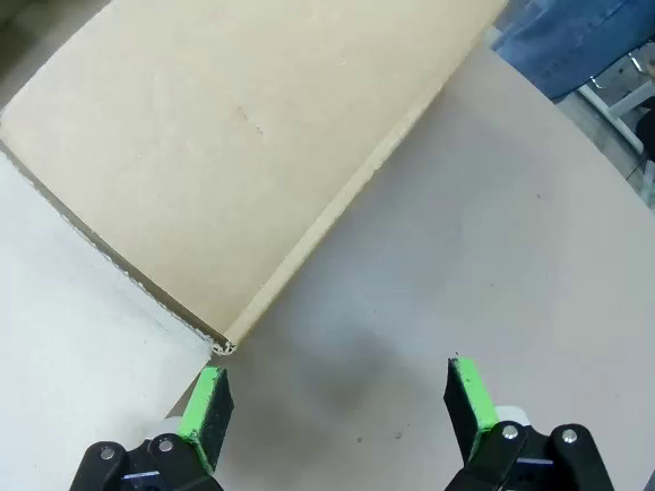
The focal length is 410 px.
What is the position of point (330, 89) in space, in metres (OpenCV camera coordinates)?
(0.001, -0.061, 0.153)

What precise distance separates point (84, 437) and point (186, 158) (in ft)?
0.39

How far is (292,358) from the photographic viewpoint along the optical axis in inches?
9.55

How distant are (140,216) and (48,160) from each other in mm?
41

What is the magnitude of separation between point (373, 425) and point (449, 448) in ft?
0.19

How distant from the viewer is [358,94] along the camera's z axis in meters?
0.16

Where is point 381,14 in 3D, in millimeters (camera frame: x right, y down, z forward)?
(24, -102, 160)

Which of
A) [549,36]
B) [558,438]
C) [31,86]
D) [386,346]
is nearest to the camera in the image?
[558,438]

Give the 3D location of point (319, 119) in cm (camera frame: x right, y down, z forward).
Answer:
(-0.3, -4.8, 15.1)

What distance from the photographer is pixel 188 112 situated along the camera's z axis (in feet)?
0.44

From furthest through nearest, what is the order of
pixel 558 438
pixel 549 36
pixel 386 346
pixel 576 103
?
pixel 576 103, pixel 549 36, pixel 386 346, pixel 558 438

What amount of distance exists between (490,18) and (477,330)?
0.647 ft

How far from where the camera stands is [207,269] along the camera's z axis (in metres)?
0.14

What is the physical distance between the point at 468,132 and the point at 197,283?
0.24 m

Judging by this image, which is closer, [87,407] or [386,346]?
[87,407]

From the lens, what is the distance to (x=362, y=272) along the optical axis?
258 mm

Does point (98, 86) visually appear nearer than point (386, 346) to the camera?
Yes

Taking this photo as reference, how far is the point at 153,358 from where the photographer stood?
14.2cm

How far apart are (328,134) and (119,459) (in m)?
0.13

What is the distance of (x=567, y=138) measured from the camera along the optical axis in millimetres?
306

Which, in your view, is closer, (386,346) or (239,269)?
(239,269)

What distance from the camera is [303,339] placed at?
0.806 ft

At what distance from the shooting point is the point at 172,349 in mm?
144
